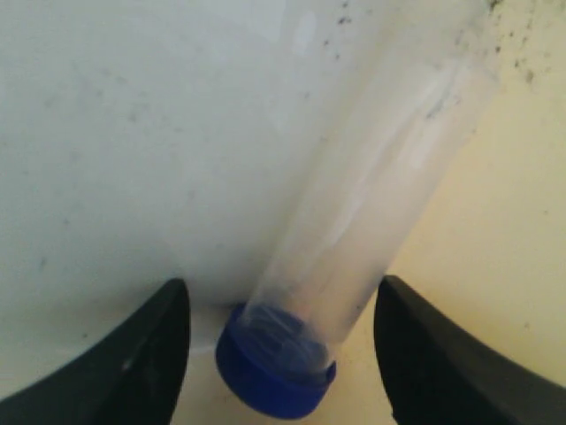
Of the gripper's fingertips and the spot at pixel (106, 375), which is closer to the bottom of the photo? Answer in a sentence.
The spot at pixel (106, 375) is nearer the bottom of the photo than the gripper's fingertips.
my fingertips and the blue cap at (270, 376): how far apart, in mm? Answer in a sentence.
The blue cap at (270, 376) sits 18 millimeters from the gripper's fingertips.
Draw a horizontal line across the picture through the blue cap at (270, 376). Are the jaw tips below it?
No.
